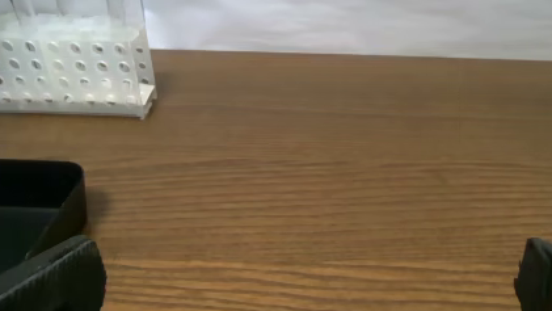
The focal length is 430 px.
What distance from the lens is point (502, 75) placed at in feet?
1.855

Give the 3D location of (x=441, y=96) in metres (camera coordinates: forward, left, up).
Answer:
(0.516, -0.206, 0.073)

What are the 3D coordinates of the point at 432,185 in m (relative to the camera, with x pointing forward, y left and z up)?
(0.380, -0.142, -0.027)

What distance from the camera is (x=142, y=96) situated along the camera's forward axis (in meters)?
0.464

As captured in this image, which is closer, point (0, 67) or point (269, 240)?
point (269, 240)

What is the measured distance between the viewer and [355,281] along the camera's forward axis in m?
0.298

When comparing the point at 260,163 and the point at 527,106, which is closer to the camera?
the point at 260,163

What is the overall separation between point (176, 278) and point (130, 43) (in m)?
0.239

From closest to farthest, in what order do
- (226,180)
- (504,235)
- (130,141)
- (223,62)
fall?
(504,235) → (226,180) → (130,141) → (223,62)

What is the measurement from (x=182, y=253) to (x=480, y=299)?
211 mm

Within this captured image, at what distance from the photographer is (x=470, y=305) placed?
281 millimetres

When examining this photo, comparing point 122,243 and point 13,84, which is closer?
point 122,243

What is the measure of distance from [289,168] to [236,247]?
10.3 centimetres

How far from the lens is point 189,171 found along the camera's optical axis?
398 mm

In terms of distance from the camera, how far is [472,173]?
39.4 centimetres

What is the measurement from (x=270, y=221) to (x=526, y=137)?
0.987 ft

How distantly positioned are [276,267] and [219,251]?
0.044 meters

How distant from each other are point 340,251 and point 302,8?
1.243ft

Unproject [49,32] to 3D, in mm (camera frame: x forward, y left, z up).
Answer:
(435, 223, 122)

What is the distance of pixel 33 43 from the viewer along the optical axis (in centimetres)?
43.0

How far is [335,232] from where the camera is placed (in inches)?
13.23

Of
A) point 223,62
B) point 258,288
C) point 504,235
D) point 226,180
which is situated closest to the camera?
point 258,288

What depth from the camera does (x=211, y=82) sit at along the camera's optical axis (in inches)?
21.28
